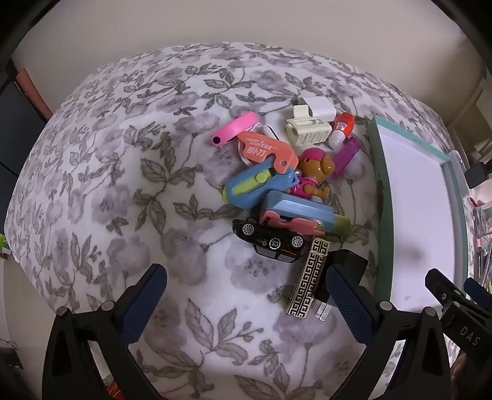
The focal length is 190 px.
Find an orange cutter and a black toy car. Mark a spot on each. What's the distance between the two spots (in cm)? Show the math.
Orange cutter: pixel (258, 146), depth ≈ 18.0 cm
Black toy car: pixel (274, 243), depth ≈ 16.1 cm
Gap across the image ≈ 9.3 cm
Depth gap = 18.0 − 16.1 = 1.9 cm
Distance = √(gap across the image² + depth gap²) = √(9.3² + 1.9²) = 9.5 cm
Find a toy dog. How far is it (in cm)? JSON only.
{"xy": [315, 166], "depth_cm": 18.1}
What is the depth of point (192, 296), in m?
0.171
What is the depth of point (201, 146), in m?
0.229
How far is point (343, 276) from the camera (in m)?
0.082
